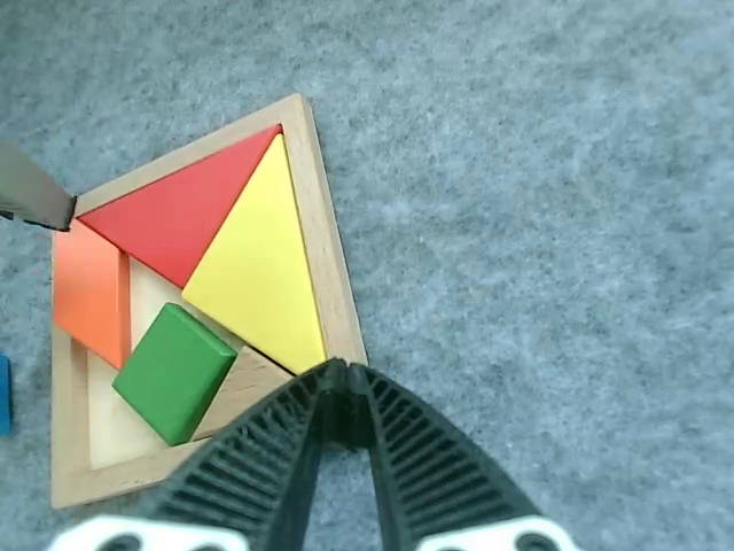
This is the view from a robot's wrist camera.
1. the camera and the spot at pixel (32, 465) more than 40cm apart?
No
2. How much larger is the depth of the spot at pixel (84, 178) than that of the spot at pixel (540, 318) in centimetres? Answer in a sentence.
The additional distance from the camera to the spot at pixel (84, 178), beyond the spot at pixel (540, 318), is 8.3cm.
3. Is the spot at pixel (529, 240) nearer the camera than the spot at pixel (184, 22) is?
Yes
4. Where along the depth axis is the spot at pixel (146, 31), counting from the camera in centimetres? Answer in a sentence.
In camera coordinates, the spot at pixel (146, 31) has a depth of 24.1cm.
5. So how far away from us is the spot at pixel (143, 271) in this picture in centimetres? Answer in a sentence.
The spot at pixel (143, 271) has a depth from the camera of 19.6cm.
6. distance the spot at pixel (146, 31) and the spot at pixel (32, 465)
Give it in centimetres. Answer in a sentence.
The spot at pixel (32, 465) lies at a distance from the spot at pixel (146, 31) of about 19.1cm.
